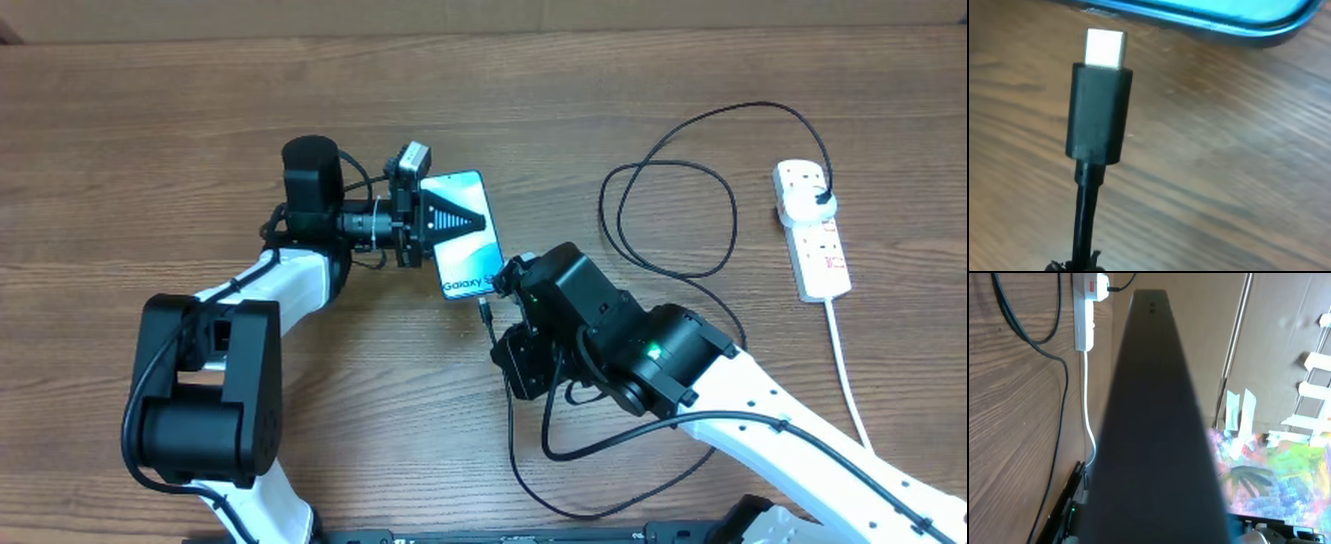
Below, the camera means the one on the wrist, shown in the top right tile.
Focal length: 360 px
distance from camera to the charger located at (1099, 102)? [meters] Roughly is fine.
0.08 meters

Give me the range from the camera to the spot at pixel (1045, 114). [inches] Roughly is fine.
11 inches

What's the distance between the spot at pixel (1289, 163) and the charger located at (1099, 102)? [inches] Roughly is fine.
7 inches

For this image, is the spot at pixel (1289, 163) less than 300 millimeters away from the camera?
Yes

